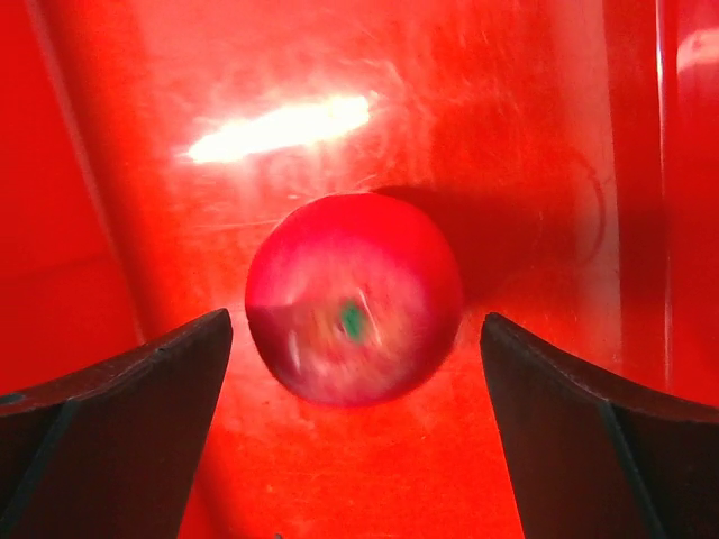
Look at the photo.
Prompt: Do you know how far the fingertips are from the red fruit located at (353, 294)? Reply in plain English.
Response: approx 1.9 centimetres

